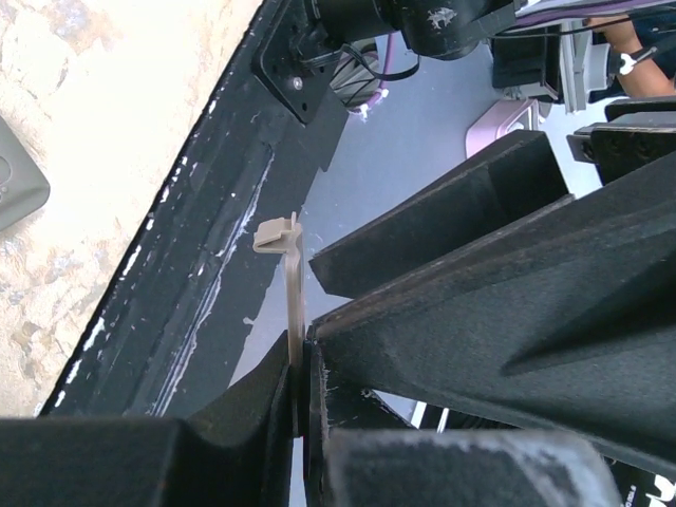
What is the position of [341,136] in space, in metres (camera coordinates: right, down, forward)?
(0.003, -0.106, 0.414)

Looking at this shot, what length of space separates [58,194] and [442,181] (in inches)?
7.73

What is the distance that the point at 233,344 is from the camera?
1.074 ft

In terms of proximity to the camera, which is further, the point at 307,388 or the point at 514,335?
the point at 307,388

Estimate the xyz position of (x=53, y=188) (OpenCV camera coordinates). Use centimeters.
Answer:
(-14.4, -3.3, 22.6)

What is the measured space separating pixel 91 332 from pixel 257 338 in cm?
12.6

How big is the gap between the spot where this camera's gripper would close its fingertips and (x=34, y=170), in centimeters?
15.1

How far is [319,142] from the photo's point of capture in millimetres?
388

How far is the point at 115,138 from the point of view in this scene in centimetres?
25.1

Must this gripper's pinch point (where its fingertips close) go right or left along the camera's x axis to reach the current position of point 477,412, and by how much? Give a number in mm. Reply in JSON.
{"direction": "right", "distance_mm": 38}

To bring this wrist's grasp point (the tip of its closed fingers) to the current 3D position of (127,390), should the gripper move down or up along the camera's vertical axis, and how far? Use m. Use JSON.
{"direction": "down", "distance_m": 0.055}

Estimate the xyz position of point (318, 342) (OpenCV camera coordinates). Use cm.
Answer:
(-0.4, 1.9, 9.4)

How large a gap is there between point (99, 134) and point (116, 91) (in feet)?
0.09

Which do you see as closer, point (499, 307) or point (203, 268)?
point (499, 307)

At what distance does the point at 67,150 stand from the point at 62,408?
13.5 cm

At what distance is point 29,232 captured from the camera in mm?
219

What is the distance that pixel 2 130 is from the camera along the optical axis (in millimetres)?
189

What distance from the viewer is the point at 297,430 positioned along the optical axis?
0.10 meters

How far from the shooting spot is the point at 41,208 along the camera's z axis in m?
0.22

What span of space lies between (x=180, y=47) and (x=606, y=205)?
0.900 ft

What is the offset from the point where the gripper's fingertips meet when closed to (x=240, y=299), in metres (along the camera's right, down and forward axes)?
(-0.062, 0.008, 0.181)

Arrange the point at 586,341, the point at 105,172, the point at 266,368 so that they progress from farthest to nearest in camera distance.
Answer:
1. the point at 105,172
2. the point at 266,368
3. the point at 586,341

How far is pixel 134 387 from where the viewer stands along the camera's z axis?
269 mm

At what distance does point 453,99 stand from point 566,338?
0.59 meters

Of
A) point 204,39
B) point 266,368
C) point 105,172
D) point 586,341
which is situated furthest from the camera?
point 204,39

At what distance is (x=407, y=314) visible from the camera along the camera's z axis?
0.08m
